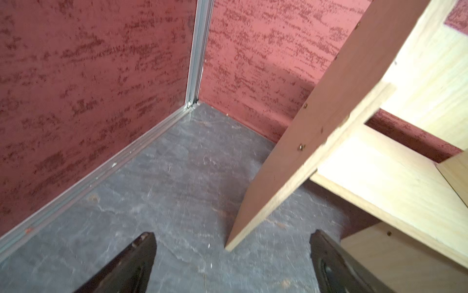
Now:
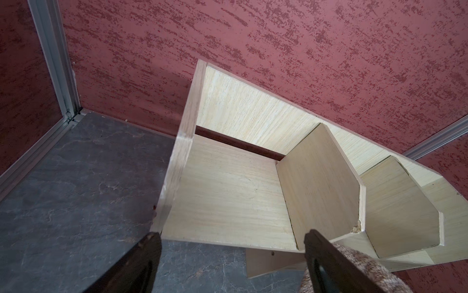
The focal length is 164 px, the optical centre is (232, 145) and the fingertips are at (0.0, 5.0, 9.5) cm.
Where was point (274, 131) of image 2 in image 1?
[457, 105]
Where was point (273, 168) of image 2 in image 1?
[432, 167]
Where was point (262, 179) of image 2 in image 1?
[423, 173]
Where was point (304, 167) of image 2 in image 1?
out of view
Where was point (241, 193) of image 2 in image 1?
[400, 175]
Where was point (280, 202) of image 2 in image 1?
[460, 208]
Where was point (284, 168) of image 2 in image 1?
[459, 165]
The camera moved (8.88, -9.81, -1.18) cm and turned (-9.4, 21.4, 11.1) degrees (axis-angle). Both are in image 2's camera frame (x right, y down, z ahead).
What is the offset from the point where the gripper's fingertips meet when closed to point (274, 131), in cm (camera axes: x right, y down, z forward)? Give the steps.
Same point in image 1: (457, 105)
Lens distortion: small
Corrected for the turn = (457, 105) rotated by (9.4, -21.4, -11.1) degrees = (334, 65)
Disparity in y = 65 − 131 = -66 px
Pixels from centre = 65 − 145 = -80 px
Depth = (focal length × move down − pixels from centre × move ahead) / disparity = (164 × (-9.81) − (-80) × (-1.18)) / (-66) = (-1608.84 − 94.4) / (-66) = -1703.24 / (-66) = 25.8 cm
Right of the camera ≈ 6.6 cm
Down from the camera ≈ -2.0 cm
From the fingertips = (right, down, depth) − fingertips = (6.6, -2.0, 25.8) − (0.0, 5.0, 9.5) = (6.6, -7.0, 16.3) cm
Would the fingertips close on that exact spot? no
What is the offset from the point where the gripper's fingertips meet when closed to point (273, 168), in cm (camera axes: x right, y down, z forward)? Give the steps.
Same point in image 1: (432, 167)
Lens distortion: small
Corrected for the turn = (432, 167) rotated by (9.4, -21.4, -11.1) degrees = (323, 114)
Disparity in y = 114 − 168 = -54 px
Pixels from centre = 114 − 145 = -31 px
Depth = (focal length × move down − pixels from centre × move ahead) / disparity = (164 × (-9.81) − (-31) × (-1.18)) / (-54) = (-1608.84 − 36.58) / (-54) = -1645.42 / (-54) = 30.5 cm
Right of the camera ≈ 7.6 cm
Down from the camera ≈ 3.9 cm
From the fingertips = (right, down, depth) − fingertips = (7.6, 3.9, 30.5) − (0.0, 5.0, 9.5) = (7.6, -1.1, 21.0) cm
Would the fingertips close on that exact spot? no
